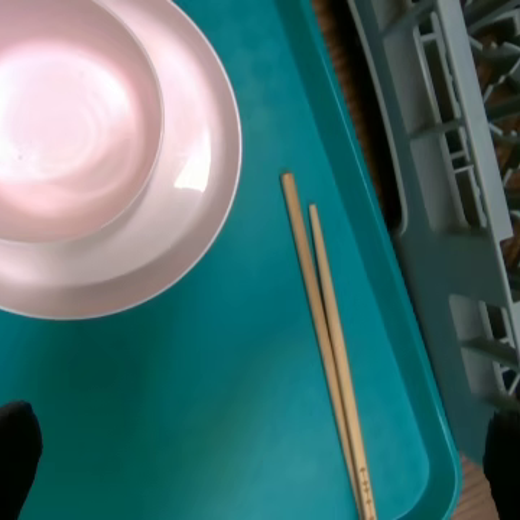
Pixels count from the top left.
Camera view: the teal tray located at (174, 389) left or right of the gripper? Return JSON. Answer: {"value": "left"}
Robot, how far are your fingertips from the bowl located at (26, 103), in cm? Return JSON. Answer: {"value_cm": 23.3}
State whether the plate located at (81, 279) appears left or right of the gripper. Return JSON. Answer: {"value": "left"}
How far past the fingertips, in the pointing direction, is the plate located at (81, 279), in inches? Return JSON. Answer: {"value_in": 6.4}
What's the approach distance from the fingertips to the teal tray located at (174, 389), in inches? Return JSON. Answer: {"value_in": 6.0}
